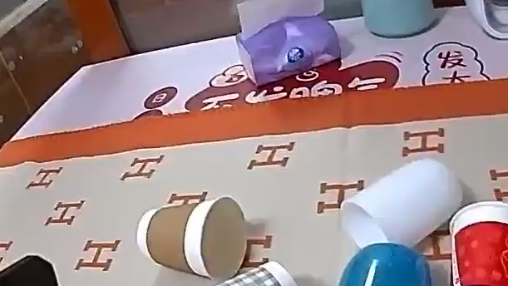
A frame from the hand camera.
<question>Which side of the red cup near (495, 240), right or left as the camera sees it, would you poke so that it slides farther from the blue plastic cup near (384, 285)?</question>
<answer>left</answer>
<question>Sweeping sideways from the photo's centre, which direction gets you to the edge without ever passing the white cup near (407, 202), right or left?</question>
<answer>left</answer>
<question>In a horizontally flipped copy of this image, which side of the red cup near (495, 240) would the white cup near (407, 202) be on, left or right?</question>
<answer>right</answer>
<question>If you faced the camera, which of your ears, right or left, would be farther from the blue plastic cup near (384, 285)?</question>
<answer>right</answer>
